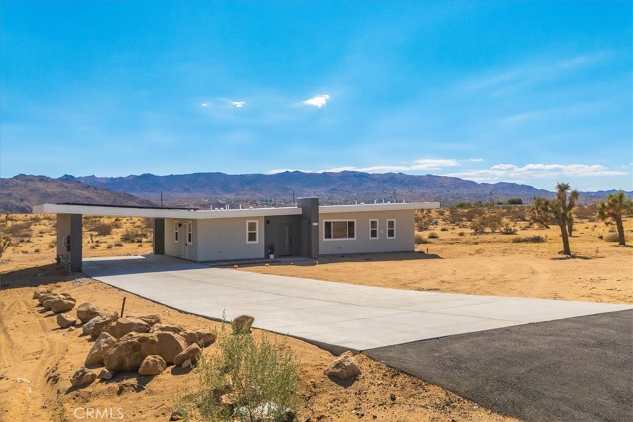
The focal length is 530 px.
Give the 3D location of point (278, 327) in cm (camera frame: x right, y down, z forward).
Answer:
(-70, 216, 976)

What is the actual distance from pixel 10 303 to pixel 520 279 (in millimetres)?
16100

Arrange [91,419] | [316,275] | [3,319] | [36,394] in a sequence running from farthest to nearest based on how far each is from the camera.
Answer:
[316,275]
[3,319]
[36,394]
[91,419]

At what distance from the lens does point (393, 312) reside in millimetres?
10953

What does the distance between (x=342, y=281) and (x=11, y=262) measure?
18.1 meters

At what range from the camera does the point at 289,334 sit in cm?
904

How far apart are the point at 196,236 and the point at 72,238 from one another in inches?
222

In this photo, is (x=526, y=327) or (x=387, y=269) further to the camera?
(x=387, y=269)

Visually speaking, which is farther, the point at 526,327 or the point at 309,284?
the point at 309,284

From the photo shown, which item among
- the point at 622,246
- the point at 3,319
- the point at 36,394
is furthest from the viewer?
the point at 622,246

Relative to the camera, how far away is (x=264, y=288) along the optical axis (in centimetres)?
1577

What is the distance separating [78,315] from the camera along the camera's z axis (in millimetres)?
12422

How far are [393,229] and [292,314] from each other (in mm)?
19034

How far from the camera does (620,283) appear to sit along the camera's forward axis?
1582cm

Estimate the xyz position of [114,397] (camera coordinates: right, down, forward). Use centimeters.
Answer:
(-285, 263, 741)

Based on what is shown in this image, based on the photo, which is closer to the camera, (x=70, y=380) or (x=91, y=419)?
(x=91, y=419)

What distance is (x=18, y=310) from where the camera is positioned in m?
14.7

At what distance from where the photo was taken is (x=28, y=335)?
1191 cm

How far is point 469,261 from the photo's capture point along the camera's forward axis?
943 inches

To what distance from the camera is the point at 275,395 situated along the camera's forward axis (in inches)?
224

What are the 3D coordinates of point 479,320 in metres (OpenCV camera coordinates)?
(3.01, 2.02, 9.73)

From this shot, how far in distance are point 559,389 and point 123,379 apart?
6.04m

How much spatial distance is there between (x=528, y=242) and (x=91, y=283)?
1032 inches
